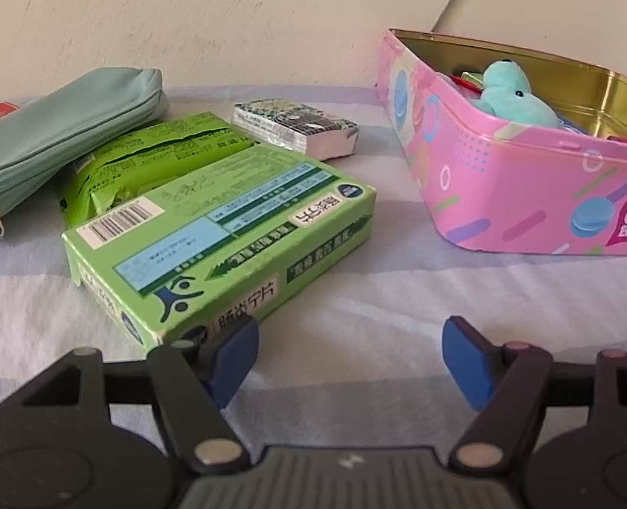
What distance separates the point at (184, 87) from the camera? 42.1 centimeters.
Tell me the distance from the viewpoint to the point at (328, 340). 17.0 centimeters.
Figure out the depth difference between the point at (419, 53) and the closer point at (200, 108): 6.2 centimeters.
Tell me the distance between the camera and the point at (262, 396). 14.8 centimeters.
